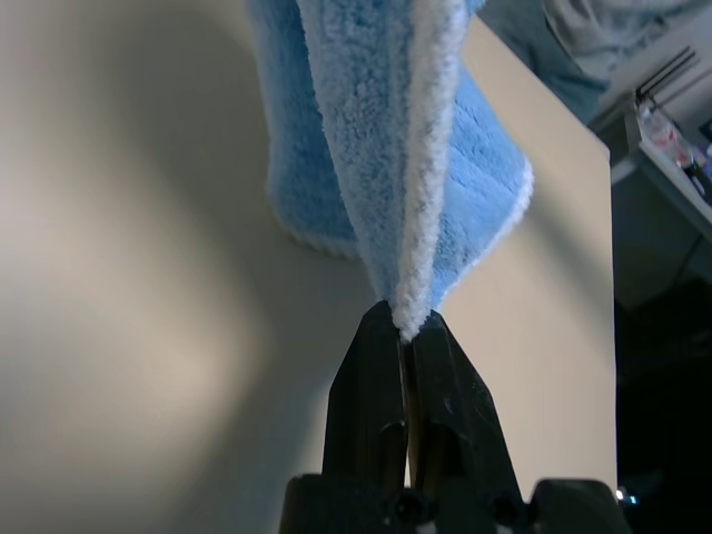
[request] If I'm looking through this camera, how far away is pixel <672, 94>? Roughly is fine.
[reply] 176 centimeters.
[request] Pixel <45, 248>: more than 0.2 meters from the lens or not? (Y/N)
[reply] N.
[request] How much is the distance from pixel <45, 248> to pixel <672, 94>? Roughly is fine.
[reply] 224 centimeters.
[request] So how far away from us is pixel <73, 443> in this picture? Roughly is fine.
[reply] 10 centimeters.
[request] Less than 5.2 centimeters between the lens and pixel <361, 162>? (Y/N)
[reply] N.
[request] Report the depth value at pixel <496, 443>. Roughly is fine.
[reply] 7 centimeters.
